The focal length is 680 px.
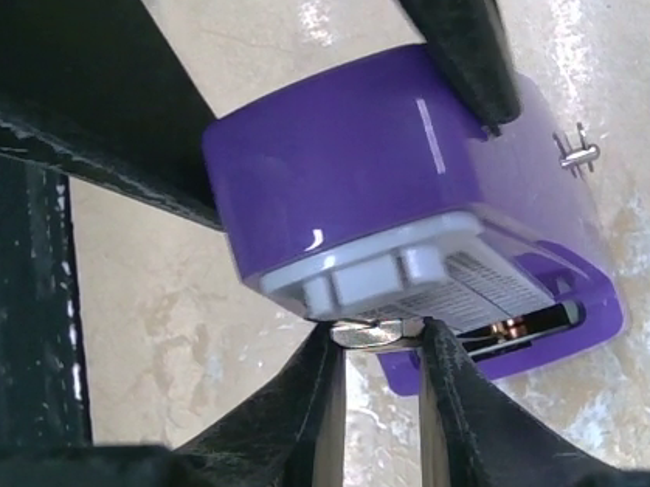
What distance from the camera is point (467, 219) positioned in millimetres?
95

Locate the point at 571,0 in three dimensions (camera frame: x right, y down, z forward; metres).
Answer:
(0.103, -0.101, 0.272)

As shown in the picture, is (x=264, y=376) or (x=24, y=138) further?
(x=264, y=376)

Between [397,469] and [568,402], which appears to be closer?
[568,402]

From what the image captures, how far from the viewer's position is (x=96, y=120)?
0.319 ft

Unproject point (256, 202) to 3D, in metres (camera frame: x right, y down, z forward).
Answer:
(-0.010, -0.006, 0.099)

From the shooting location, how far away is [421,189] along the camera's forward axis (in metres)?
0.092

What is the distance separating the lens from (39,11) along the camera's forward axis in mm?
95

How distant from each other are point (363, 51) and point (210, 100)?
0.079m

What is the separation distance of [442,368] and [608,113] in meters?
0.197

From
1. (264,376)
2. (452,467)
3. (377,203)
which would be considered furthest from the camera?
(264,376)

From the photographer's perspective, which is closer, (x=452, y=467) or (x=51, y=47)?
(x=452, y=467)

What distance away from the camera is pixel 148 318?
1.111ft

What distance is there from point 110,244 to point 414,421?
0.174 m

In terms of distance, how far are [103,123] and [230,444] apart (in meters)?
0.048

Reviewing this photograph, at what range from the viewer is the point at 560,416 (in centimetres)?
26.7

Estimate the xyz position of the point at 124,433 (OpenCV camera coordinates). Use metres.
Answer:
(-0.098, 0.094, 0.341)

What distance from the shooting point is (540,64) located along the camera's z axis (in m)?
0.275

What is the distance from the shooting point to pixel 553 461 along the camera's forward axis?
2.78 inches

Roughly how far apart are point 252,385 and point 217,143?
23.1cm

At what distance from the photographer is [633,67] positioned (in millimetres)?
262

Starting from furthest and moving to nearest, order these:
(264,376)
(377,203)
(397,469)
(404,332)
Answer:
(264,376) → (397,469) → (404,332) → (377,203)

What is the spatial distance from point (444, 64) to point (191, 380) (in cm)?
26.9
